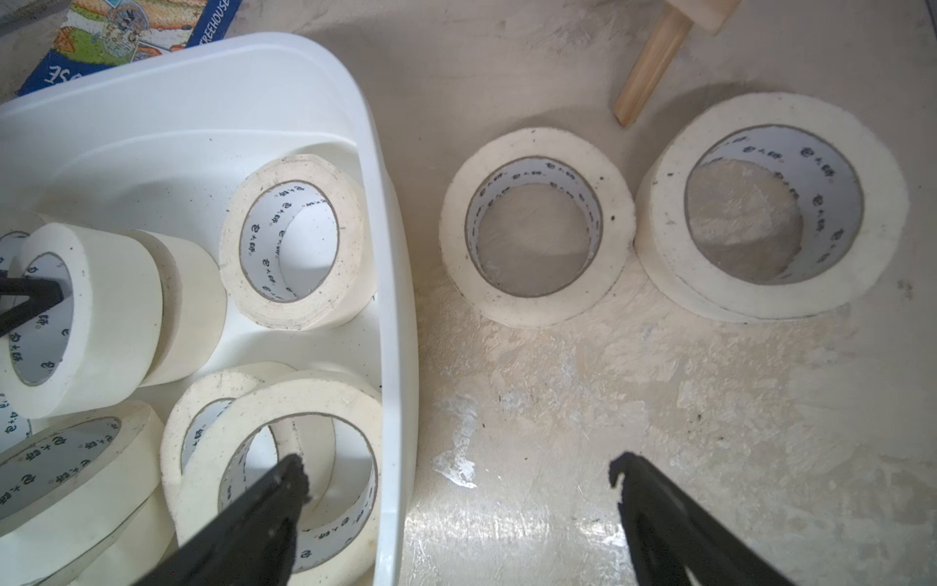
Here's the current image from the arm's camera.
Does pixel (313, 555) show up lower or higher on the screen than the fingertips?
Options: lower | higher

lower

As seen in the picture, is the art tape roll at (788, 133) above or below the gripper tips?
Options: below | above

above

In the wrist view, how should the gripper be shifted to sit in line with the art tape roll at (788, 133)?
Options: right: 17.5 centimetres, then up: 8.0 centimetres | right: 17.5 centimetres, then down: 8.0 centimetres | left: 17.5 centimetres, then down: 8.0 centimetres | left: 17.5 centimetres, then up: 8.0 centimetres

right: 17.5 centimetres, then up: 8.0 centimetres

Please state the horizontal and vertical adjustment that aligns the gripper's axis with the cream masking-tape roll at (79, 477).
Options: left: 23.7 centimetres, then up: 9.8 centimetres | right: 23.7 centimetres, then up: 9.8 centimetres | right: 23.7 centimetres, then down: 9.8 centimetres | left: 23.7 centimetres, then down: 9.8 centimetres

left: 23.7 centimetres, then down: 9.8 centimetres

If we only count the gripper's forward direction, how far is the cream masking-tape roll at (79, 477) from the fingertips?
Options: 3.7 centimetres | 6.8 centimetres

6.8 centimetres

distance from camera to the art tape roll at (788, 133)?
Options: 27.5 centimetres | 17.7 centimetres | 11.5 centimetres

17.7 centimetres

